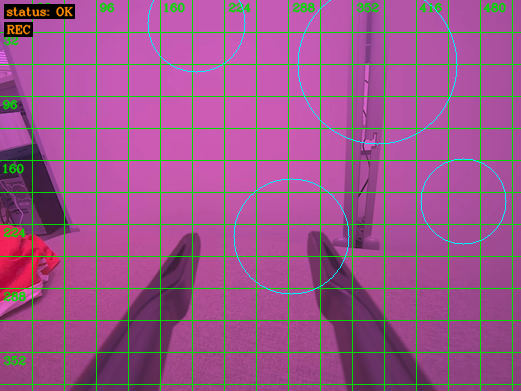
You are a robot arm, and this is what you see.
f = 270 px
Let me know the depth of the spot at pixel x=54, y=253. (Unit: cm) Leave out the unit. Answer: 44.1
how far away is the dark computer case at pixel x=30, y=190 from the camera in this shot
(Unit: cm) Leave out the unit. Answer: 127.7
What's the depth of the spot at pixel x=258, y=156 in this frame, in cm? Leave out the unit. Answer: 67.7
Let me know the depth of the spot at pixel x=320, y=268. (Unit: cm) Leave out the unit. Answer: 8.8
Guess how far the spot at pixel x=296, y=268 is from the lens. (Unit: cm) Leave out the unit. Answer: 35.7
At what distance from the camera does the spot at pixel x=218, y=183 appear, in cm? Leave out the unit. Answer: 72.6
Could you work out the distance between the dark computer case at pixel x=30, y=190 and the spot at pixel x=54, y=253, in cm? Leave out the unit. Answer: 115.8
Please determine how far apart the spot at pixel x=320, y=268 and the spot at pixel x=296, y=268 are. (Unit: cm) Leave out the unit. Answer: 28.0
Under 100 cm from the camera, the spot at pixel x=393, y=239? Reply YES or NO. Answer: YES
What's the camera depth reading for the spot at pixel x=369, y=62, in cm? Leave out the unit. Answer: 57.6
